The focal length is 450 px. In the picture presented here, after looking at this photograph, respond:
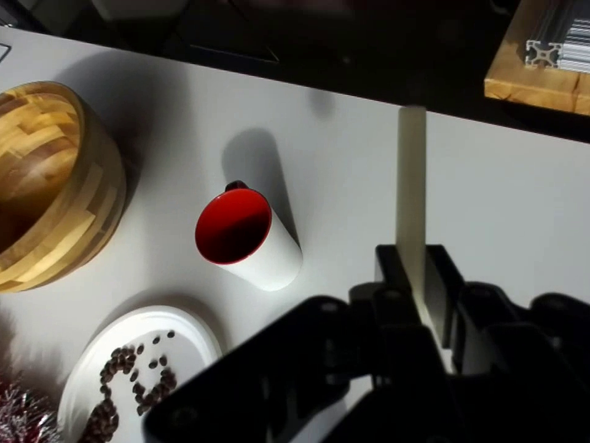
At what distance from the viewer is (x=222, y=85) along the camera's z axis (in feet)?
2.463

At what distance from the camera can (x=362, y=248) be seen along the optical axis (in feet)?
1.732

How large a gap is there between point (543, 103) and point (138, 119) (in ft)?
2.063

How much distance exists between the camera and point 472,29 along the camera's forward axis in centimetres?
82.7

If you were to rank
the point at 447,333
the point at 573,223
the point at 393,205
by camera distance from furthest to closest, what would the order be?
the point at 393,205, the point at 573,223, the point at 447,333

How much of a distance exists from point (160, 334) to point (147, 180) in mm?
255

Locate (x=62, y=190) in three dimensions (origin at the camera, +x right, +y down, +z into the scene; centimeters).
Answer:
(-26.7, -3.6, 54.5)

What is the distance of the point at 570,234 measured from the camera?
1.448 ft

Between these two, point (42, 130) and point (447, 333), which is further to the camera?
point (42, 130)

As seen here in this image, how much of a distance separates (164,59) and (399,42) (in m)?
0.517

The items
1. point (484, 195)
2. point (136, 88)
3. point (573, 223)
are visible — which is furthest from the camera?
point (136, 88)

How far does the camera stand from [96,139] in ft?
1.969

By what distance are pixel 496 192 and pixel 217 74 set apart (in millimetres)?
499

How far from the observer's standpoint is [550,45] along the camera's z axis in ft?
1.555

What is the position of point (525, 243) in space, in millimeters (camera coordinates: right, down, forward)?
(242, 24, 455)

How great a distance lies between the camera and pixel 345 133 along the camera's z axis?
2.007 ft

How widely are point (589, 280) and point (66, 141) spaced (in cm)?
73.4

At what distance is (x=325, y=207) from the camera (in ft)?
1.882

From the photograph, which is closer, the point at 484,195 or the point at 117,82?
the point at 484,195

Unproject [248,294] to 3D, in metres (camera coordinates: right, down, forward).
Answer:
(-0.056, 0.090, 0.563)

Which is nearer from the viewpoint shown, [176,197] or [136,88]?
[176,197]

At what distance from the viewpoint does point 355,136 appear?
603 mm

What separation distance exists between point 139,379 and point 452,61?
2.429 feet
